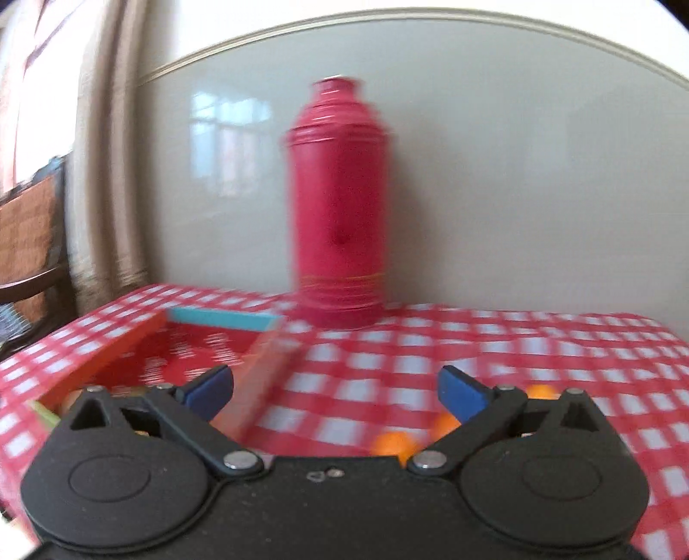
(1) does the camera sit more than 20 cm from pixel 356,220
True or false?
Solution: True
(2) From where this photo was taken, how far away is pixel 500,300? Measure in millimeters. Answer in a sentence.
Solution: Looking through the camera, pixel 500,300 is about 512 mm away.
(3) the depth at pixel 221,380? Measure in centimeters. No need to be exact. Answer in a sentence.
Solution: In camera coordinates, pixel 221,380 has a depth of 12 cm.
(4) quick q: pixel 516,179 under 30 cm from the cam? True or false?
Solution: False
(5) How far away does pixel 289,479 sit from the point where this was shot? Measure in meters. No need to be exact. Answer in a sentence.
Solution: Pixel 289,479 has a depth from the camera of 0.05 m.
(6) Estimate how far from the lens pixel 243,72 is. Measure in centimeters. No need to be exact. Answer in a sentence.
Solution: From the viewpoint of this photo, pixel 243,72 is 52 cm away.
